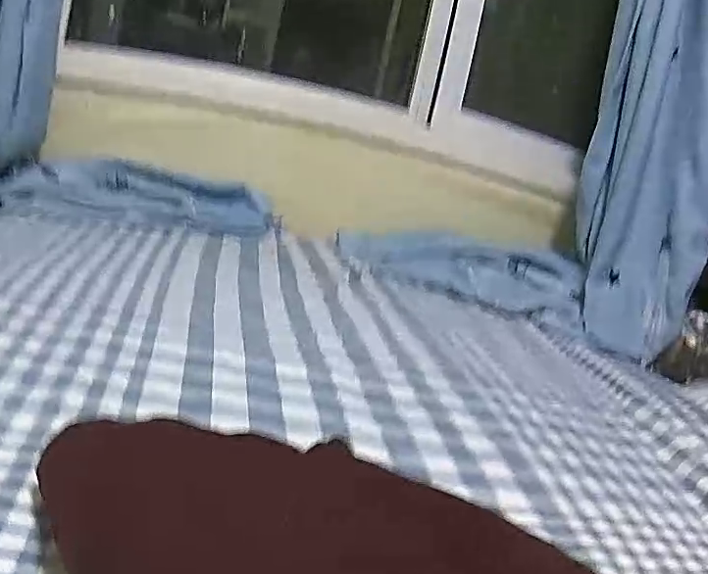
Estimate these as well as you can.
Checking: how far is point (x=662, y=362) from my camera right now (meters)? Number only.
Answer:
1.34
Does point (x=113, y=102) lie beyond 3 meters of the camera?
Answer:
no
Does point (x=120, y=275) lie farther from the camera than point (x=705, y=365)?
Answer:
no
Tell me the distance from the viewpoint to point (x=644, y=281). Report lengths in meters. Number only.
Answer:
1.37
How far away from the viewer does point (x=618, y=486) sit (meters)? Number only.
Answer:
0.71
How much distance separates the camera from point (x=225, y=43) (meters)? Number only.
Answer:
1.53
